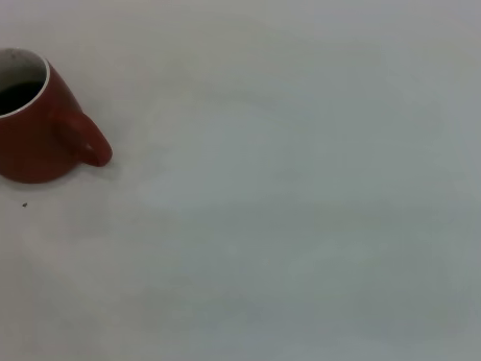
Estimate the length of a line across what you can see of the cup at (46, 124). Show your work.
Actual size ≈ 11.0 cm
Endpoints: (46, 59), (46, 182)
Apparent size = 182 - 59 = 123 px
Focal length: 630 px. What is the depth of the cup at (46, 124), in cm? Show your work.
Distance from the camera = focal length · actual size / apparent size = 630 · 11.0 / 123 = 56.3 cm
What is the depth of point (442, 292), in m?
0.522
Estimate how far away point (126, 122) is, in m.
0.616
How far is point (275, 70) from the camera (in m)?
0.648
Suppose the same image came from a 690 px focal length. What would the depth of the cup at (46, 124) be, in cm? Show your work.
Distance from the camera = focal length · actual size / apparent size = 690 · 11.0 / 123 = 61.7 cm
